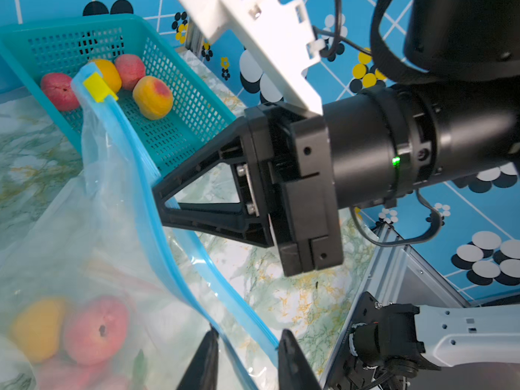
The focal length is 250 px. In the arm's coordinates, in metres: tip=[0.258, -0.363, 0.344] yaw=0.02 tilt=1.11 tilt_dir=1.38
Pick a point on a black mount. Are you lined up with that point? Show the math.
Black mount: at (273, 146)
Going straight down, the gripper lands at: (155, 372)
Gap right in the picture ≈ 0.006 m
Gap up in the picture ≈ 0.077 m
Picture right, in the arm's axes = (cos(yaw), sin(yaw)) = (cos(0.02), sin(0.02)) = (1.000, 0.020)
Picture up, in the arm's axes = (-sin(yaw), cos(yaw)) = (-0.020, 1.000)
Move = gap right * picture right + gap up * picture up = 0.006 * (1.000, 0.020) + 0.077 * (-0.020, 1.000) = (0.004, 0.077) m
New position = tip + move = (0.258, -0.363) + (0.004, 0.077) = (0.262, -0.286) m
Distance to move = sqrt(0.004^2 + 0.077^2) = 0.077 m
Lined up (within 0.02 m)? 0.077 >= 0.02, so no
